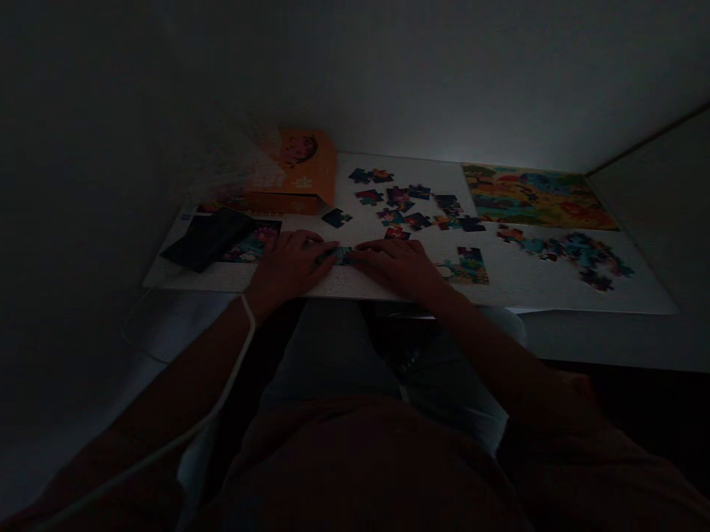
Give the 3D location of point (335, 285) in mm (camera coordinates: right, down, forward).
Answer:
(-32, 42, 362)

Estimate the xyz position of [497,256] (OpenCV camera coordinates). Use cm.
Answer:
(25.7, -2.4, 44.5)

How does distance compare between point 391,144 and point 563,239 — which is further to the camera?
point 391,144

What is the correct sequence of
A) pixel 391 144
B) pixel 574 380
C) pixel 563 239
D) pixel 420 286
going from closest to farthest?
pixel 420 286, pixel 563 239, pixel 391 144, pixel 574 380

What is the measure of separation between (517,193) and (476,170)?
4.48 inches

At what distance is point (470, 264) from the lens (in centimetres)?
42.4

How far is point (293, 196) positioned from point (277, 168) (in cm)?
6.6

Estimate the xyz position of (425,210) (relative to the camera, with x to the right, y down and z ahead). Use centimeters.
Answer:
(13.8, -14.7, 46.9)

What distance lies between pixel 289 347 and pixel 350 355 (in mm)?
141

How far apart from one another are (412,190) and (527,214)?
0.247m

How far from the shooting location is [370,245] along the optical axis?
367 mm

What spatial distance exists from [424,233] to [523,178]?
1.132 feet

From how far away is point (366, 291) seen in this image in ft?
1.175

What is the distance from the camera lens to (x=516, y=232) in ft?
1.580

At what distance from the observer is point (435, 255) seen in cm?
42.2

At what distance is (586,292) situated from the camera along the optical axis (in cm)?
44.3

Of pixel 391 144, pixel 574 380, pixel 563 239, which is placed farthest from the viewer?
pixel 574 380

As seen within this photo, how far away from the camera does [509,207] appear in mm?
515

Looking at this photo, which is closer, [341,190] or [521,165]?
[341,190]

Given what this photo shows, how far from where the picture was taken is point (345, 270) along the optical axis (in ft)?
1.224

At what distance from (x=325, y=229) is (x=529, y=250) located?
38.8 centimetres

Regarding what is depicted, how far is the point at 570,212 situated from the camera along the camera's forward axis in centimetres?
53.3

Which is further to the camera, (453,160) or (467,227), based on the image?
(453,160)
